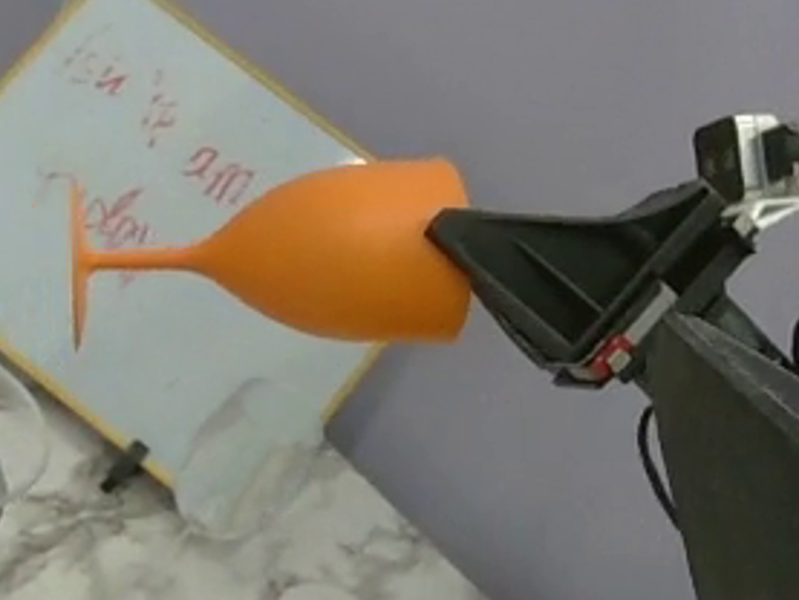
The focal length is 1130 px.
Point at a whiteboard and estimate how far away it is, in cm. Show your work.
Pixel: (128, 99)
Edges: (49, 388), (286, 94)
Size in the image = √((286 - 49)² + (388 - 94)²) = 378 px
Physical size ≈ 27.7 cm
Distance from the camera = focal length × physical size / size in the image = 1130 × 27.7 / 378 = 82.8 cm
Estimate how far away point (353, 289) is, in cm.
48.2
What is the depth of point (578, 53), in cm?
86.5
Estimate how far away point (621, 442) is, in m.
0.912
